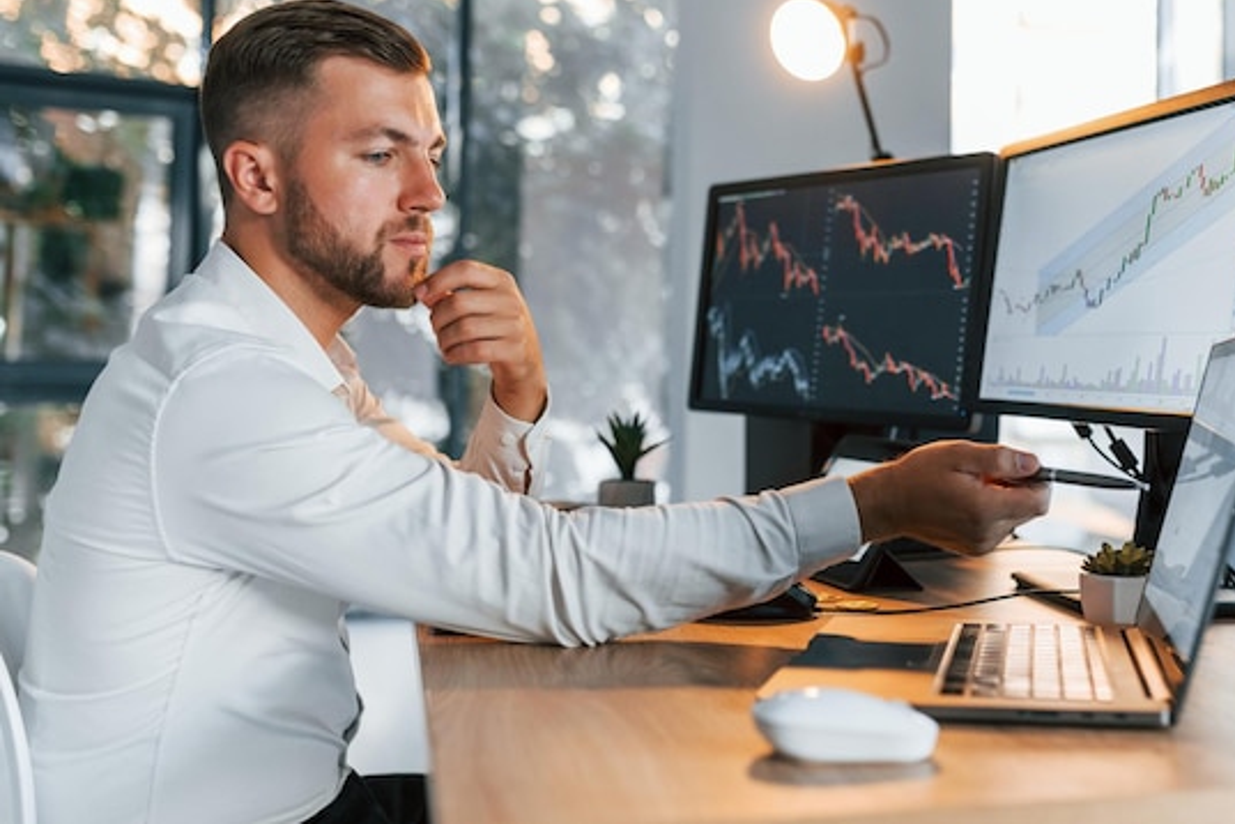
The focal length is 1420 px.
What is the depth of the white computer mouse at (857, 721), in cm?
80.7
